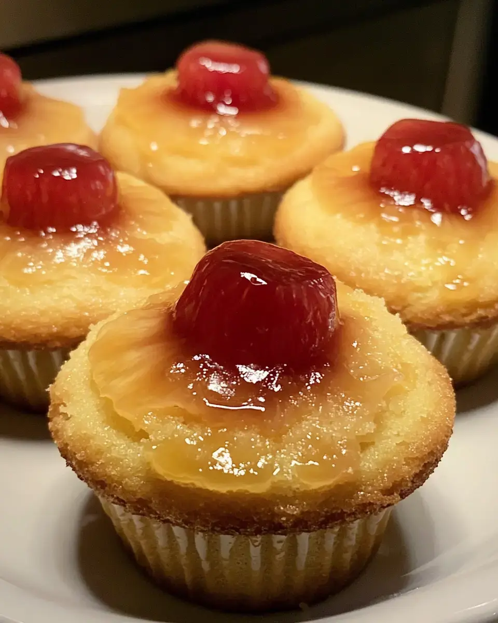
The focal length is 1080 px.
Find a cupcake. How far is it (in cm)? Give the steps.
Position in the image: (251, 427)
Opposite edges: (58, 443), (454, 411)
Apparent span = sqrt((454 - 58)^2 + (443 - 411)^2) = 397 px
Physical span: about 7.0 cm
Distance = focal length * physical span / apparent span = 1080 * 7.0 / 397 = 19.0 cm
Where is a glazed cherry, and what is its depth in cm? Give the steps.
Position in the image: (258, 307)
Opposite edges: (178, 299), (337, 313)
Apparent span = sqrt((337 - 178)^2 + (313 - 299)^2) = 160 px
Physical span: about 2.8 cm
Distance = focal length * physical span / apparent span = 1080 * 2.8 / 160 = 18.9 cm
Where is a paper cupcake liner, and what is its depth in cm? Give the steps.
Position in the image: (249, 560)
Opposite edges: (135, 555), (364, 566)
Apparent span = sqrt((364 - 135)^2 + (566 - 555)^2) = 229 px
Physical span: about 4.2 cm
Distance = focal length * physical span / apparent span = 1080 * 4.2 / 229 = 19.8 cm
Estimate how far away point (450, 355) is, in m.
0.246
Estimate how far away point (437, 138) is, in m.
0.253
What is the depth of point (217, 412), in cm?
18.3
